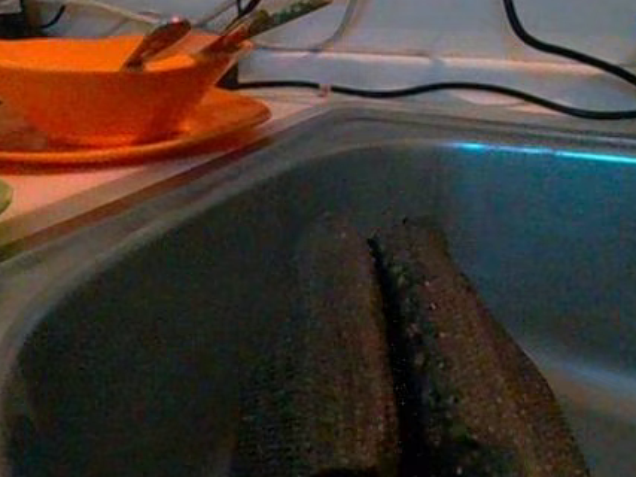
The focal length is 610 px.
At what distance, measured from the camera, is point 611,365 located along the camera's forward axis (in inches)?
15.48

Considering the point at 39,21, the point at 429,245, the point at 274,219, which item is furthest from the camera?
the point at 39,21

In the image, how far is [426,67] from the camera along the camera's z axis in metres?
0.479

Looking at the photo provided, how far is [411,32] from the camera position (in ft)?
1.567

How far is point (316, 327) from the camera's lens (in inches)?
2.65

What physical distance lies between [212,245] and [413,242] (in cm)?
23.2

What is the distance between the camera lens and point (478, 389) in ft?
0.202

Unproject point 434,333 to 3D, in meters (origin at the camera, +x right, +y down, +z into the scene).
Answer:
(0.013, 0.011, 0.068)

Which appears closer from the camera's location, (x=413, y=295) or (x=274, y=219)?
(x=413, y=295)

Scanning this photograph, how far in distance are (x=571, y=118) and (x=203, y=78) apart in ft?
0.856

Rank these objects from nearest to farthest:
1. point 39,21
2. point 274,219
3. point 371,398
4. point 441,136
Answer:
point 371,398, point 274,219, point 441,136, point 39,21

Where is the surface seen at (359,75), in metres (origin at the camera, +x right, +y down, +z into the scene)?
(0.035, -0.141, 0.509)

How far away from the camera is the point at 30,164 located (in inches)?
13.47

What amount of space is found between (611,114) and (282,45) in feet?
0.939

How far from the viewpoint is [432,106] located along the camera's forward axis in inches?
18.35

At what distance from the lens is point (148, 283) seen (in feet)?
0.870

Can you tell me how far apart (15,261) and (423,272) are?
0.205 m

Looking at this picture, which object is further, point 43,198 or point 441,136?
point 441,136

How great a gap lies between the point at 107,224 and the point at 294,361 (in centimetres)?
22.9

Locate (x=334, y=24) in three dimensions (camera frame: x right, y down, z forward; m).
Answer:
(0.013, -0.185, 0.505)

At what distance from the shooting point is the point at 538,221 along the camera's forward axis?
0.387 m

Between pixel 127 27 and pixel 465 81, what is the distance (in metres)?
0.362

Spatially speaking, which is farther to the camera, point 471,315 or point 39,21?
point 39,21
